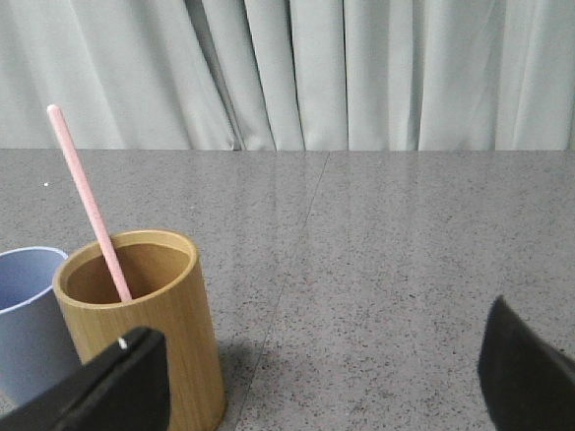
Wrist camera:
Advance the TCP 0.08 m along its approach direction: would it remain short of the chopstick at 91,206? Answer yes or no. Yes.
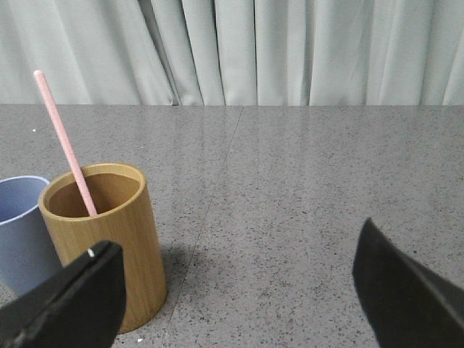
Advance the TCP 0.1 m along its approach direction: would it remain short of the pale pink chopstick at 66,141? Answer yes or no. Yes.
